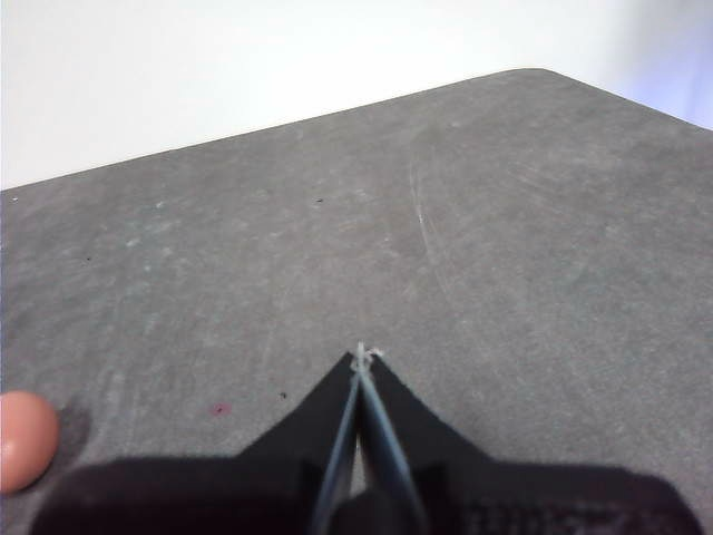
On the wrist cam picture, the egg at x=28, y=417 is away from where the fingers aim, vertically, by 98 mm down.
